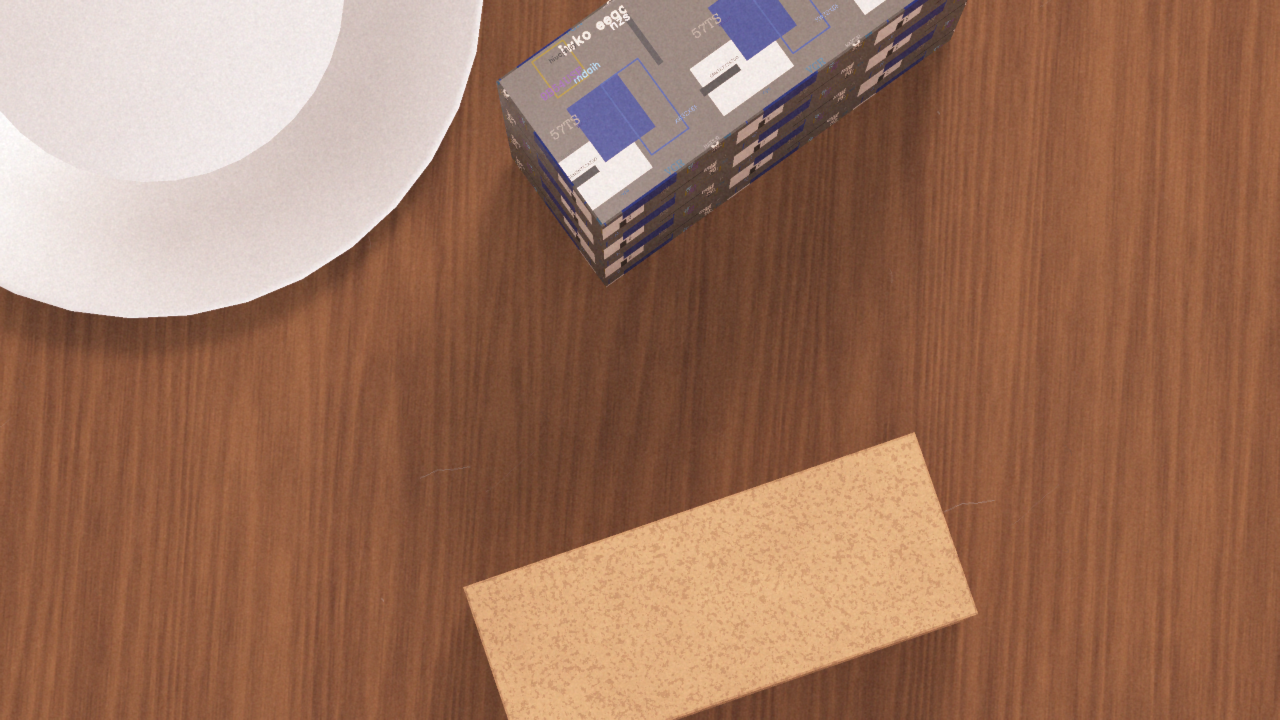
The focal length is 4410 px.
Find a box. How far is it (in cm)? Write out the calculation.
Pixel: (727, 595)
Endpoints: (495, 679), (946, 524)
Apparent size = sqrt((946 - 495)^2 + (679 - 524)^2) = 477 px
Real size: about 18.0 cm
Distance = focal length * real size / apparent size = 4410 * 18.0 / 477 = 166.4 cm
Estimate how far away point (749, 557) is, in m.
1.66
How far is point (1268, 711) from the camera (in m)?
1.75
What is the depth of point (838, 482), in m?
1.67
